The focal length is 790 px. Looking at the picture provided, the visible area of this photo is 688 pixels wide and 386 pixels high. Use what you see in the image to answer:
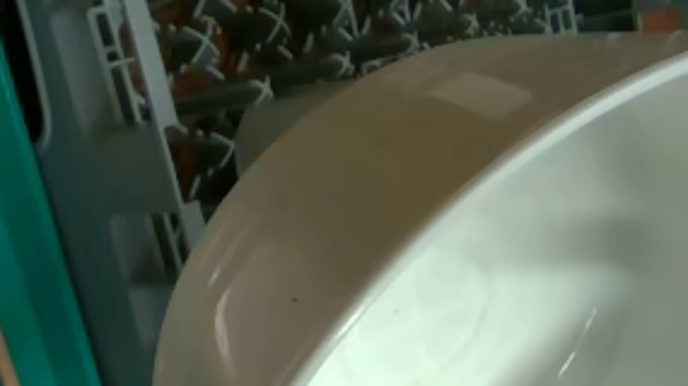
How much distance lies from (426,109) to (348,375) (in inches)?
2.56

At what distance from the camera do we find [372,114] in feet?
0.32

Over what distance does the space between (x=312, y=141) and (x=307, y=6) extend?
14.31 inches

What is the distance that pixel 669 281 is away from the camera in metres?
0.15

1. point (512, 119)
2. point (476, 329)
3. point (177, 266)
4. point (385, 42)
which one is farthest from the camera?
point (385, 42)

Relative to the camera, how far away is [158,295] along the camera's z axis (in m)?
0.31

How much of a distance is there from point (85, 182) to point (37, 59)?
0.178 feet

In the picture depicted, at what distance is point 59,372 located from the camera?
34.4 cm

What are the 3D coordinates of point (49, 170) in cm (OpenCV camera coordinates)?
(-12.8, -1.0, 32.8)

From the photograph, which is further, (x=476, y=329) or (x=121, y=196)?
(x=121, y=196)

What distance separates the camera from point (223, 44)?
42.4 centimetres

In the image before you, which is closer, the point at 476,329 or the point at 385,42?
the point at 476,329

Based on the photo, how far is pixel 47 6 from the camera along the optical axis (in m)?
0.30

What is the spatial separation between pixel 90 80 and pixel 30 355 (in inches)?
5.16

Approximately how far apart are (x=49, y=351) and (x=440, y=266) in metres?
0.26

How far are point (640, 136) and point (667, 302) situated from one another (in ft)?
0.13

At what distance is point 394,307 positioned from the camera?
139mm

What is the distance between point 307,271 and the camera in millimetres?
81

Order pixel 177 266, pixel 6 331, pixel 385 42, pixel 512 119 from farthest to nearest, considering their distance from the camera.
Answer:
pixel 385 42 → pixel 6 331 → pixel 177 266 → pixel 512 119

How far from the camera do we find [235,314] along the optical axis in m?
0.09

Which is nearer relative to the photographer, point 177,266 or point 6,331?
point 177,266

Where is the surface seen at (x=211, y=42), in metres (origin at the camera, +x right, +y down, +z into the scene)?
(-0.072, -0.081, 0.419)

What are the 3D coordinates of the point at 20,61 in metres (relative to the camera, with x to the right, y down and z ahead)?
(-0.136, -0.056, 0.316)
